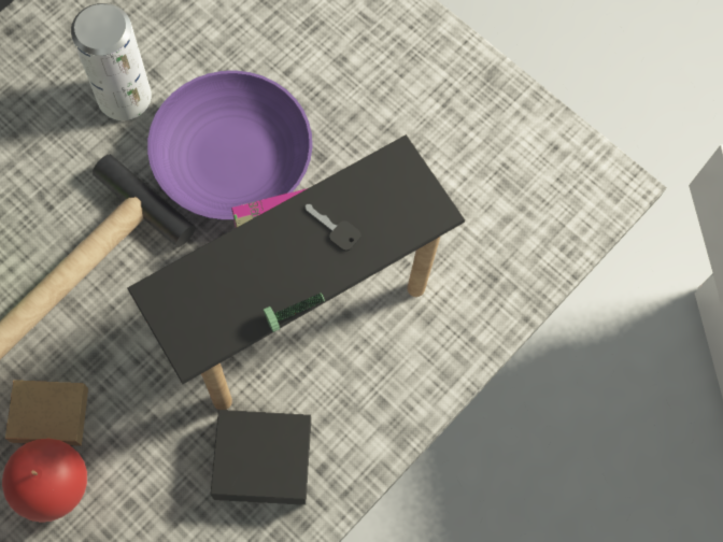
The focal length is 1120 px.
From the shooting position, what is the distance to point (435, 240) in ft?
2.987

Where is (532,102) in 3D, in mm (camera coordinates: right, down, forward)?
(171, -169, 1123)

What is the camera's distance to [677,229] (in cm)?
197.4

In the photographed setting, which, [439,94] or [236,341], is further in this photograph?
[439,94]

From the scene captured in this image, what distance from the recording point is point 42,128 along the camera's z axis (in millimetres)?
1094

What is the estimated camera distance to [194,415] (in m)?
1.007

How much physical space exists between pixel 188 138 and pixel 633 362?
1057 mm

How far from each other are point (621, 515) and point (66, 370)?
3.581ft

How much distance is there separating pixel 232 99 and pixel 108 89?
125 millimetres

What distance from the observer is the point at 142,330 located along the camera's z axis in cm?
103.1

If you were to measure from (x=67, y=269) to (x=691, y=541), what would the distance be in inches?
47.08

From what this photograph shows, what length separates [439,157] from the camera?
110.0cm

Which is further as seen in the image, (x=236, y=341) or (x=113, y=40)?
(x=113, y=40)

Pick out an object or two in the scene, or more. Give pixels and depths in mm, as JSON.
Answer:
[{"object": "can", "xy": [112, 60], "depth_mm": 989}, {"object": "box", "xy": [46, 412], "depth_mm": 981}, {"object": "key", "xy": [338, 231], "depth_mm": 894}, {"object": "bowl", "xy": [228, 142], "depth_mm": 1092}]

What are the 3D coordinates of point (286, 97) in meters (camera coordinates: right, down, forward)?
(-0.072, -0.168, 1.080)

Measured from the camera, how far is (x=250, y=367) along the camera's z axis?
102.3cm

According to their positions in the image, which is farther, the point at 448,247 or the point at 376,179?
the point at 448,247

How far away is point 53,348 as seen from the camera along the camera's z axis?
102.2 cm
